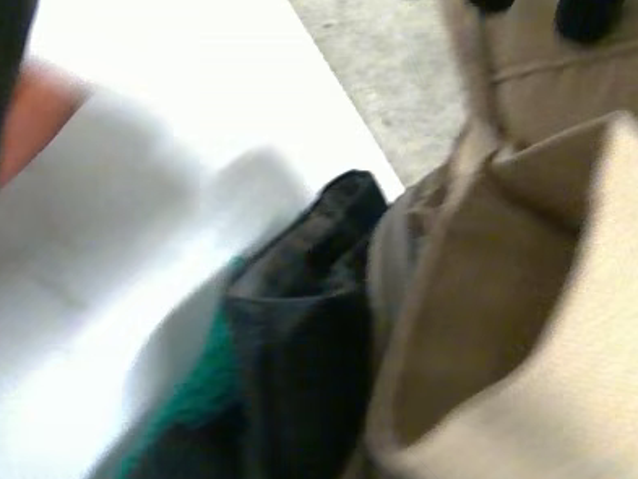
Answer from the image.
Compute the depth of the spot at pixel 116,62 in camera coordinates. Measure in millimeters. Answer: Approximately 263 mm.
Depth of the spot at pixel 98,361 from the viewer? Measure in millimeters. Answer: The depth is 193 mm.
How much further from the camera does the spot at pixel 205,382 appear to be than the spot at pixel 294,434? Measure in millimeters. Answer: Something like 50 mm.
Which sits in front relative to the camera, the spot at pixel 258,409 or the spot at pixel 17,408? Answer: Looks like the spot at pixel 258,409.
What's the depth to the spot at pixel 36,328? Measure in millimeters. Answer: Around 178 mm.
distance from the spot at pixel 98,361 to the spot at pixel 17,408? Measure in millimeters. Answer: Approximately 32 mm.
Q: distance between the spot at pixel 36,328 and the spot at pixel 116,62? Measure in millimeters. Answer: Approximately 131 mm.
